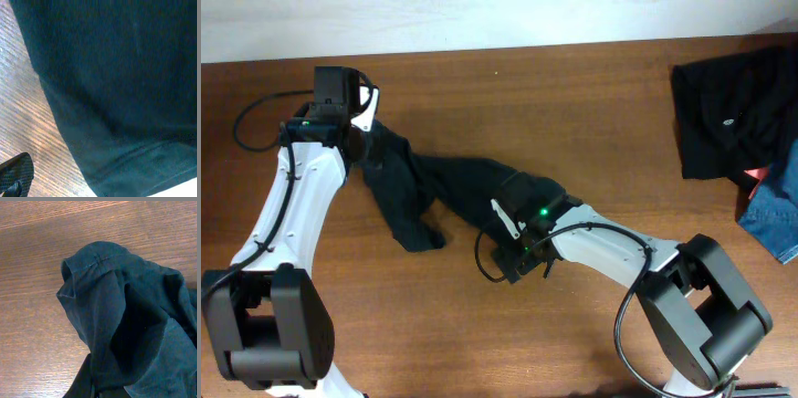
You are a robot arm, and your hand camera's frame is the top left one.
Operator: Is the robot's tool lined up with the hem at column 151, row 159, allowing 4 cm of error? True or false?
Robot: True
